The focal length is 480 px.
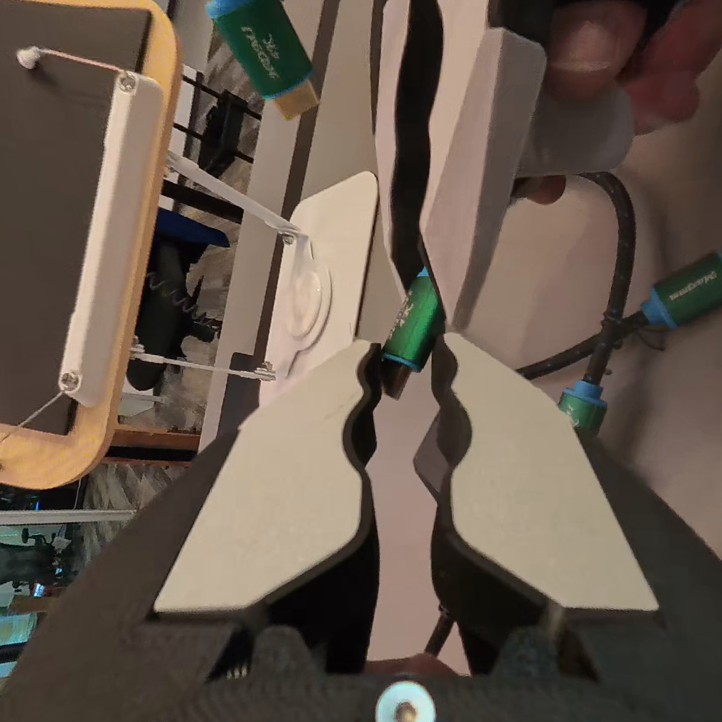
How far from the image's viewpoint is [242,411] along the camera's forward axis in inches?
22.26

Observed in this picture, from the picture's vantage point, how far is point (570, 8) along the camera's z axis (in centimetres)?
10.8

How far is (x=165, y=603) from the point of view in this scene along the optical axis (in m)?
0.07

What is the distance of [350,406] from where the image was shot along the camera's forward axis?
99 mm

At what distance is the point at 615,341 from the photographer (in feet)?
0.61

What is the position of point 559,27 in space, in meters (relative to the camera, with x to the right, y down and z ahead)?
(0.047, -0.076, 0.110)

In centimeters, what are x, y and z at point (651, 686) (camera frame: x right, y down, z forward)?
(3.3, 3.7, 5.0)

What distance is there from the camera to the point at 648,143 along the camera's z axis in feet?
0.68

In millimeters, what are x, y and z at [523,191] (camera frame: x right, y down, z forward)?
(56, -57, 160)

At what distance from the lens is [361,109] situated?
0.45 m

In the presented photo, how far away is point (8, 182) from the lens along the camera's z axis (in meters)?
0.35

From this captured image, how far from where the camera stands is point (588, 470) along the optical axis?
7.9cm
